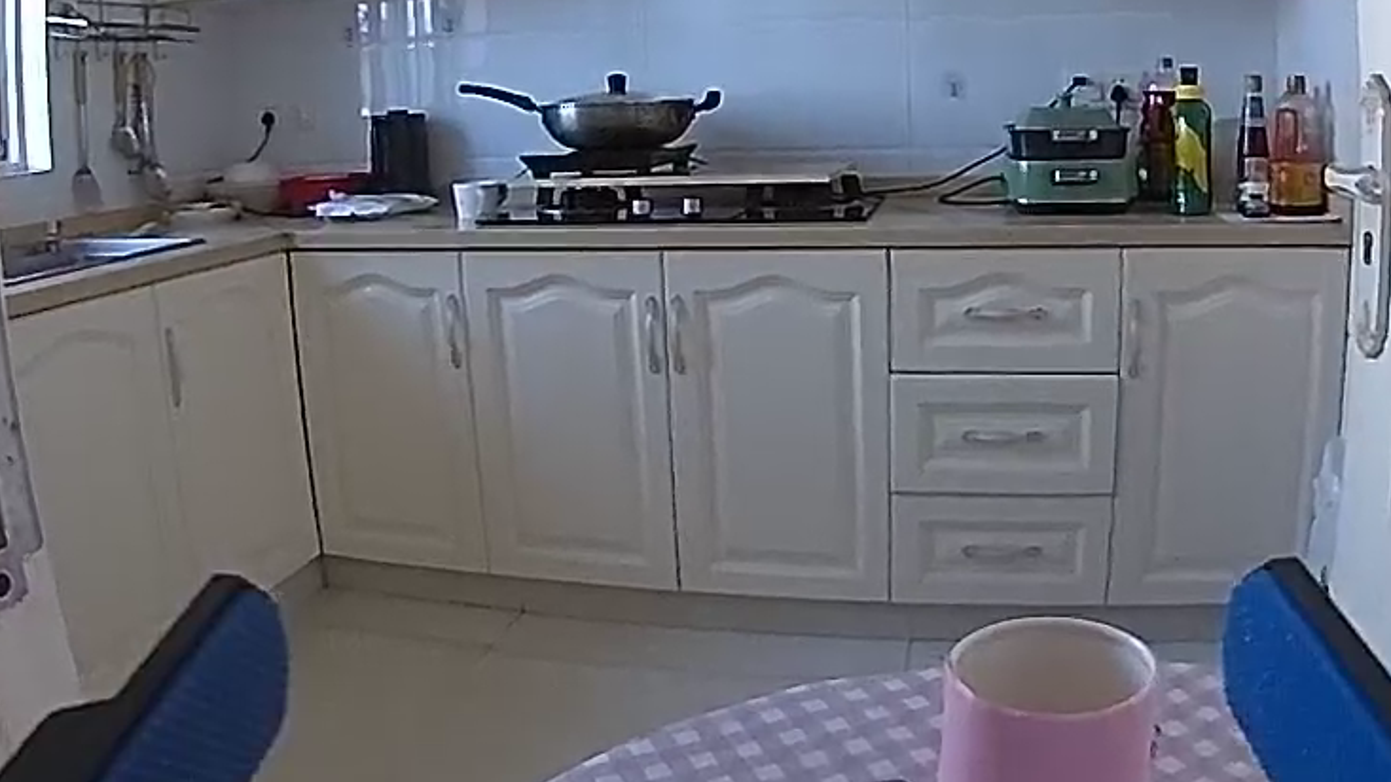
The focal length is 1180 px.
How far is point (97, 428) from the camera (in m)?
1.662
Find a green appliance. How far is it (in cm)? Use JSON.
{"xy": [1081, 141], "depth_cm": 202.3}
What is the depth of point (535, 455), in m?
2.185
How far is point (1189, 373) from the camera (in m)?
1.905
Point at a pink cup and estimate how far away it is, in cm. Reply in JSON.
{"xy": [1058, 765], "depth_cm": 37.0}
